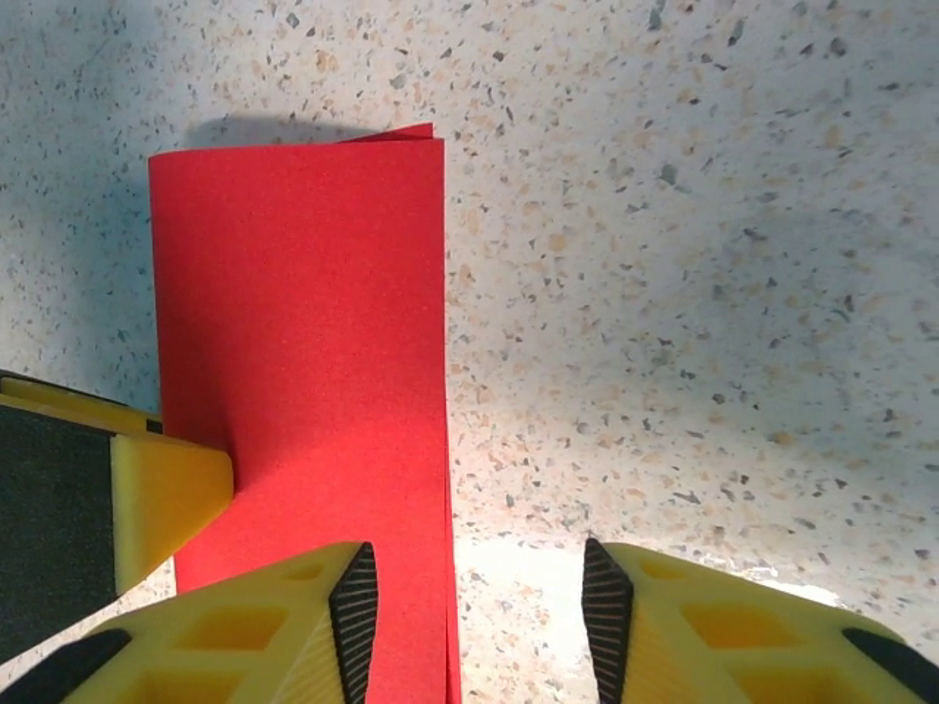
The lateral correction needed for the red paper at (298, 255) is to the left.
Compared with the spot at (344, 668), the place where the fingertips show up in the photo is higher.
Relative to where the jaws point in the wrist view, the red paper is 28 mm up.
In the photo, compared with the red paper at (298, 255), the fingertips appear lower.
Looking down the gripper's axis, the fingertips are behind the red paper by 84 mm.
